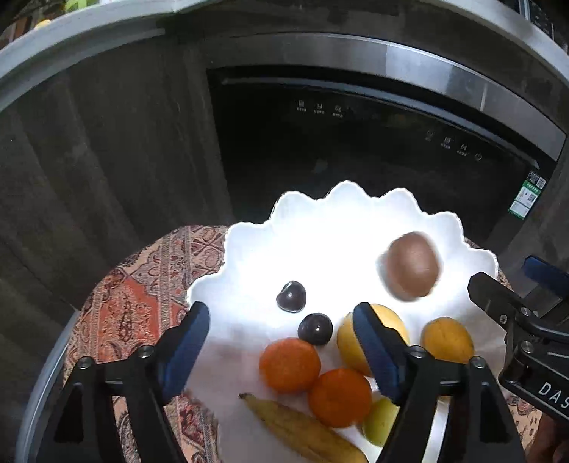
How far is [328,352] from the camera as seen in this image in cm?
17.7

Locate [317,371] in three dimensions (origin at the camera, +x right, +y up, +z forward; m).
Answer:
(0.024, -0.101, 0.147)

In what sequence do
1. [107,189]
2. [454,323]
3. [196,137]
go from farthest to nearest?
1. [196,137]
2. [107,189]
3. [454,323]

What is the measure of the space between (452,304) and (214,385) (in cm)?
22.7

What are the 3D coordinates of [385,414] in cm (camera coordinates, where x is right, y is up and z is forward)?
(7.1, -12.4, 11.1)

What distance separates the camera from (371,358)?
0.084m

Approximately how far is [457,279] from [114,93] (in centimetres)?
49.2

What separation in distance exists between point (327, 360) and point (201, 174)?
17.51 inches

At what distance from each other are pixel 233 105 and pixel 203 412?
1.418ft

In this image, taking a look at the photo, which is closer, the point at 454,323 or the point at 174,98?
the point at 454,323

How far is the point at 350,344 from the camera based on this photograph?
0.488 feet

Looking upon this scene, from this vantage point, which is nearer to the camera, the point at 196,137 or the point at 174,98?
the point at 174,98

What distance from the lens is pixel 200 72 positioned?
1.064ft

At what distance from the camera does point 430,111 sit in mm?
236

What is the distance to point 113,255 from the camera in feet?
1.037

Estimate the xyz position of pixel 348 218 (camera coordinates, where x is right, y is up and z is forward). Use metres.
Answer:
(0.065, 0.014, 0.230)

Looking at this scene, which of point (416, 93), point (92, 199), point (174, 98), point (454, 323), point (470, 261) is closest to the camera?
point (454, 323)

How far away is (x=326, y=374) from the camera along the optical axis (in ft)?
0.469

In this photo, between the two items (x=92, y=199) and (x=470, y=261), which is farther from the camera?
(x=92, y=199)

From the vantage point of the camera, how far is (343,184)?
230 millimetres

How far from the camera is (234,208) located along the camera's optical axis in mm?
560

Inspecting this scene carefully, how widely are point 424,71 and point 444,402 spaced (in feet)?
1.185

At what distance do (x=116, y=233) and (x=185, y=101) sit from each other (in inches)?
10.61
